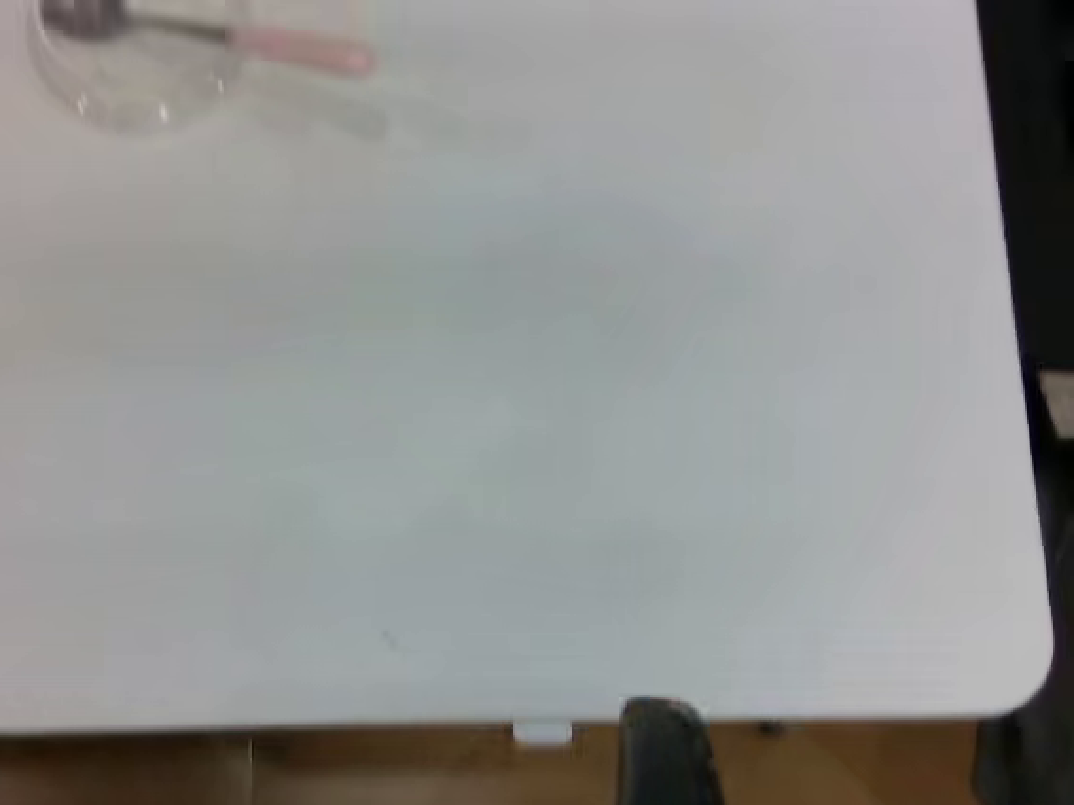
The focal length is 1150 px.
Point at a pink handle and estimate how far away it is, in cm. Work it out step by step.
Pixel: (305, 48)
Endpoints: (232, 34), (373, 63)
Size in the image = √((373 − 232)² + (63 − 34)²) = 144 px
Actual size ≈ 5.8 cm
Distance = focal length × actual size ÷ size in the image = 1150 × 5.8 ÷ 144 = 46.3 cm
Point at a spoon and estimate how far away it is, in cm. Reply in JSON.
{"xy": [357, 55], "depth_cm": 46.9}
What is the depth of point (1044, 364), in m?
0.652
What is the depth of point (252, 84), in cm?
46.4
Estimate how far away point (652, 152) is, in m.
0.466
